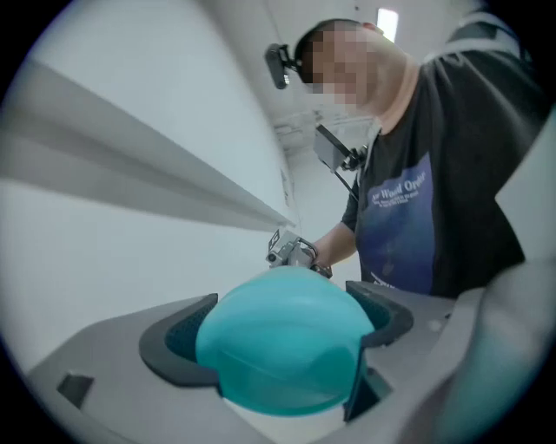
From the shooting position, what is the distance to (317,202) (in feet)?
8.148

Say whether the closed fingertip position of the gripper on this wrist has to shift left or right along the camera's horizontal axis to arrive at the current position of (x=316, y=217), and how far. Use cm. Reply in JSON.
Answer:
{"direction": "right", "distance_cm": 69.1}

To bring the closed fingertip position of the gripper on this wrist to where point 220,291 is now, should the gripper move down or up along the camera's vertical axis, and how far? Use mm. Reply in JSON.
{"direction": "down", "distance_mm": 292}

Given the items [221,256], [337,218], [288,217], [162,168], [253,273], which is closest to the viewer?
[162,168]

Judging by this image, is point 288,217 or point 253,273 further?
point 288,217

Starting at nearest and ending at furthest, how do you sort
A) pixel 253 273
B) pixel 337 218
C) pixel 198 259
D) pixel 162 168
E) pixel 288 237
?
pixel 288 237 < pixel 162 168 < pixel 198 259 < pixel 253 273 < pixel 337 218

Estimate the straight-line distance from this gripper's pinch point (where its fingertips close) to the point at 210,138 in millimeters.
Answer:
541

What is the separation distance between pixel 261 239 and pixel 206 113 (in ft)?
3.236

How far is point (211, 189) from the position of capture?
589 mm

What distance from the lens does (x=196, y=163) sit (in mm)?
369

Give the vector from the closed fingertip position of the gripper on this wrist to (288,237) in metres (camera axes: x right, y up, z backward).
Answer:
(0.012, 0.017, -0.179)

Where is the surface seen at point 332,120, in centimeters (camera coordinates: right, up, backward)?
(92.9, 179.9, -190.0)

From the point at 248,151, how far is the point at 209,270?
0.705 metres

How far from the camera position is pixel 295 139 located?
2287 mm

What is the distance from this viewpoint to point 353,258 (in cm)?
213.3

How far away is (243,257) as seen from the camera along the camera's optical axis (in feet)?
2.738

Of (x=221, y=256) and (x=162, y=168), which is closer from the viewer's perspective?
(x=162, y=168)

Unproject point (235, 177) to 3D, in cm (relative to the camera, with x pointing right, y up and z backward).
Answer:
(-20.0, 19.9, -56.2)

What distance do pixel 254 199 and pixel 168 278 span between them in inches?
23.63

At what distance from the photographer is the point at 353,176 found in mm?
2368

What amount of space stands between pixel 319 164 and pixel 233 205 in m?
2.345

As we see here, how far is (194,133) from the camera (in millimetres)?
326

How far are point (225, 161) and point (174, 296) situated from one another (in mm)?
544

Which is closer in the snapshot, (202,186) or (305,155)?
(202,186)

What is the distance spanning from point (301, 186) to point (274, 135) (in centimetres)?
112.9

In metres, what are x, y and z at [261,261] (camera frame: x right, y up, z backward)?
(-0.161, -0.347, -1.081)

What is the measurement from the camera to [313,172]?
8.458 feet
